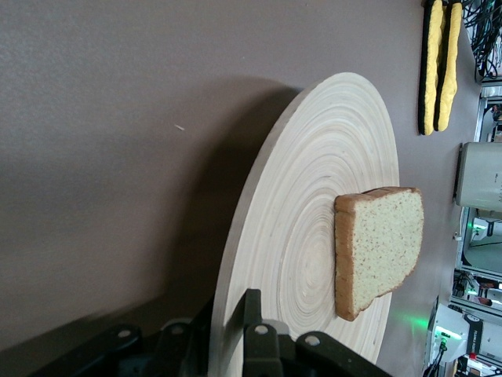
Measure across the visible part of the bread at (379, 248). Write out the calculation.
Physical span ≈ 11.0 cm
Endpoints: (379, 188), (379, 297)
Span in the image = 297 - 188 = 109 px
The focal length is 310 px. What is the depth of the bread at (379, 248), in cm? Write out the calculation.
Distance = focal length × physical span / span in the image = 310 × 11.0 / 109 = 31.3 cm
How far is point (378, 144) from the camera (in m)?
0.28
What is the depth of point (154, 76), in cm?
13.5
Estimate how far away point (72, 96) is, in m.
0.11
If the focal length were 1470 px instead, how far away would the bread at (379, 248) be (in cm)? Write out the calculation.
Distance = focal length × physical span / span in the image = 1470 × 11.0 / 109 = 148.3 cm
